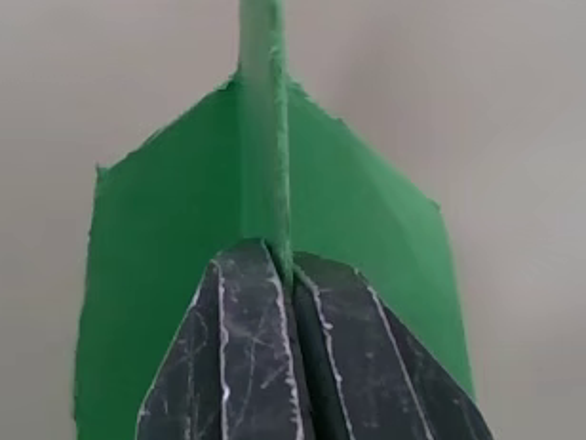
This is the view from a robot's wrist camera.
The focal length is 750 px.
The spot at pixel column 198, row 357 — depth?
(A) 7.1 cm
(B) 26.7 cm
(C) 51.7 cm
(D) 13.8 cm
(A) 7.1 cm
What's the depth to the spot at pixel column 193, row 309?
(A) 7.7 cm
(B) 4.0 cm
(A) 7.7 cm
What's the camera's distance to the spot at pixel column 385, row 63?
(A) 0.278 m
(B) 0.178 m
(B) 0.178 m
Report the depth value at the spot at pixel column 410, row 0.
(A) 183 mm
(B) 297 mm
(A) 183 mm
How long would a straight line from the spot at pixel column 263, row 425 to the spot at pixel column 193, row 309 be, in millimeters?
18 mm
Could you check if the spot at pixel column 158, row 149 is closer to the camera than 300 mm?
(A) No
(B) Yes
(B) Yes
